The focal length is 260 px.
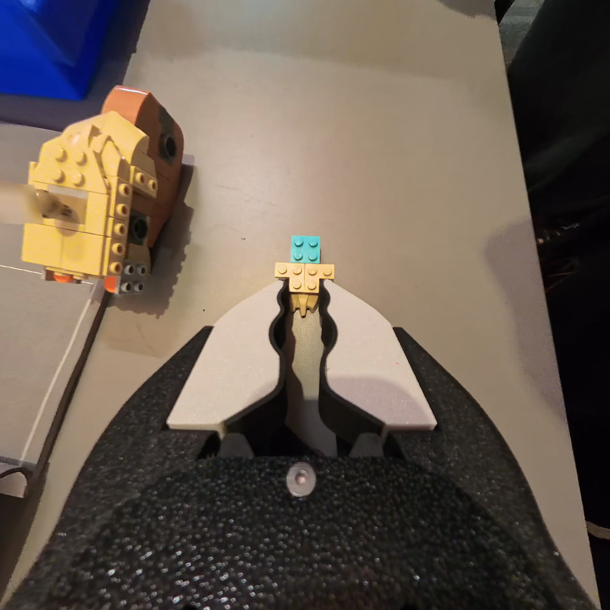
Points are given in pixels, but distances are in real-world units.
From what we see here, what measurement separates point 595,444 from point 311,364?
6.07 inches

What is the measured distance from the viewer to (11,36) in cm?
13.5

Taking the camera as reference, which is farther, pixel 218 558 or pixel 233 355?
pixel 233 355

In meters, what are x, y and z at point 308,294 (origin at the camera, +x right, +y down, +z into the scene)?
(0.002, -0.006, 0.141)

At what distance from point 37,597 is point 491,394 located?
172 mm

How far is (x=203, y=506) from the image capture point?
0.04 meters

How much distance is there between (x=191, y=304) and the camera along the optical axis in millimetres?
145

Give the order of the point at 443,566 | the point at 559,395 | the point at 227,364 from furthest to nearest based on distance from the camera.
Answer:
the point at 559,395, the point at 227,364, the point at 443,566

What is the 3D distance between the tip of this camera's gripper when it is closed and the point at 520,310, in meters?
0.13

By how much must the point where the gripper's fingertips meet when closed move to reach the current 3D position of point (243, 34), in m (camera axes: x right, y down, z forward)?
(-0.046, -0.192, 0.049)

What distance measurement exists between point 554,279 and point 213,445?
0.676ft

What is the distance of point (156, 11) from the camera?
19.5 centimetres

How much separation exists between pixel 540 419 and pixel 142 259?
0.752 feet

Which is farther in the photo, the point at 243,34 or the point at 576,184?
the point at 243,34

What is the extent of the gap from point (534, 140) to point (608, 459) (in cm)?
19.8

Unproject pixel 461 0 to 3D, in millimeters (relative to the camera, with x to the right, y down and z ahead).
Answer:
(125, -245, 206)

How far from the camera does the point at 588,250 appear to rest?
0.14m

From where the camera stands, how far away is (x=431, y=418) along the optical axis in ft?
0.21

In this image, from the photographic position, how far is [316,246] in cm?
14.5

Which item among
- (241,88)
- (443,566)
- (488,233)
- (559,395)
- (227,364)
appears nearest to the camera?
(443,566)

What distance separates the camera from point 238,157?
0.552ft

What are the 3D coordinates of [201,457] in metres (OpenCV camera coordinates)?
(-0.023, 0.034, 0.057)

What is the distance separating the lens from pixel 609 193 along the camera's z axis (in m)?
0.14

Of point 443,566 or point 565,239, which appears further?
point 565,239

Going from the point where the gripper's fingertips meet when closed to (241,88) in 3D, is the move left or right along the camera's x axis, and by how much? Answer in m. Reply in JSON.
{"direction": "left", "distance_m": 0.044}

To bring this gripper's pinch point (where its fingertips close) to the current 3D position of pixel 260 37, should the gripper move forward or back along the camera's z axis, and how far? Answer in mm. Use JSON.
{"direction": "forward", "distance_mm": 49}

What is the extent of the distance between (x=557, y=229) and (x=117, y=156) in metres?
0.24
